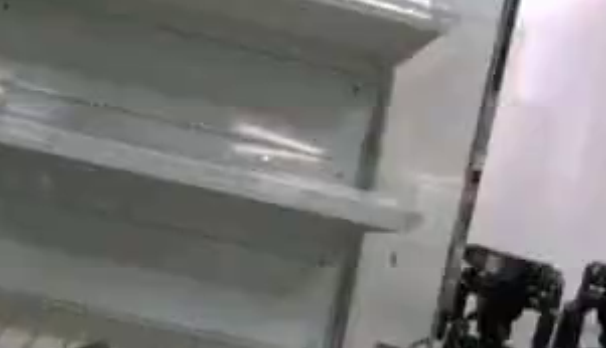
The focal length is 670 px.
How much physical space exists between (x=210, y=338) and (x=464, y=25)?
79.3 centimetres

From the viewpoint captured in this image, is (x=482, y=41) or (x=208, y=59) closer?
(x=482, y=41)

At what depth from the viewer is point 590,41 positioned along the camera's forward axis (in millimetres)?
1862

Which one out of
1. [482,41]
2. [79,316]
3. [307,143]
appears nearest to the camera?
[482,41]

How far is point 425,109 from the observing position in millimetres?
1264

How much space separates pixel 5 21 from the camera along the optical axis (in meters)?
1.351

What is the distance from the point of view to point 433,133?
1.206 meters

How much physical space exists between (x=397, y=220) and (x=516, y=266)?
27.9 cm

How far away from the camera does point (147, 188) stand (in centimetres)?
139.6

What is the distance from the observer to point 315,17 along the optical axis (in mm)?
1259

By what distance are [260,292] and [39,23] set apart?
75.4cm

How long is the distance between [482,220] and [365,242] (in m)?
0.461

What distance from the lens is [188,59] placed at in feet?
4.750

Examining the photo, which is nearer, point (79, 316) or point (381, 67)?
point (79, 316)

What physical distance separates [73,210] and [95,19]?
41.7 centimetres

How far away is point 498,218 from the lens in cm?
178.0

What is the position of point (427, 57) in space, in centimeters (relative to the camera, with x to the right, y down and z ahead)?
(23.0, -22.1, 131.8)

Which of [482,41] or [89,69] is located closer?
[482,41]

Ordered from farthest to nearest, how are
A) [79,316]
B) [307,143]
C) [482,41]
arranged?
1. [307,143]
2. [79,316]
3. [482,41]

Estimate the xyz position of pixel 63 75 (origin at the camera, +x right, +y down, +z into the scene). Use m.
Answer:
(-0.518, -0.214, 1.381)

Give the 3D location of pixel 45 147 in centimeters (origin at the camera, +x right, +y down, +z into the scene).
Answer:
(-41.3, -4.3, 101.9)

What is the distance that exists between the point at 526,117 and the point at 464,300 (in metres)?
0.605

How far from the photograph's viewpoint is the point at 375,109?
59.75 inches
